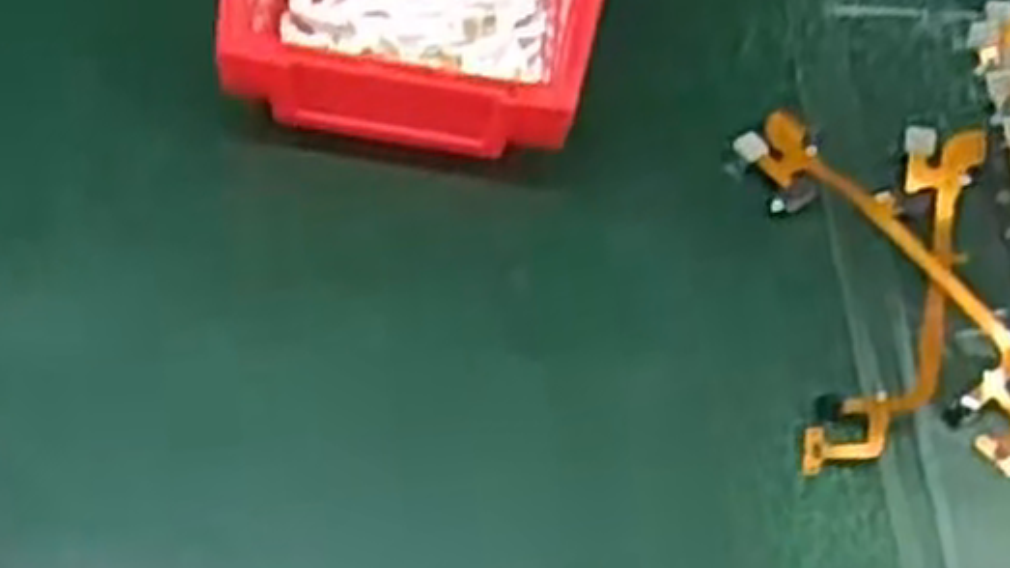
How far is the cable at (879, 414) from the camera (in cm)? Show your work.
Edge pixels: (954, 134), (859, 465)
Actual span ≈ 10.1 cm
Span in the image = √((954 - 859)² + (465 - 134)²) = 344 px
Focal length ≈ 1490 px
Distance = focal length · actual span / span in the image = 1490 · 10.1 / 344 = 43.7 cm
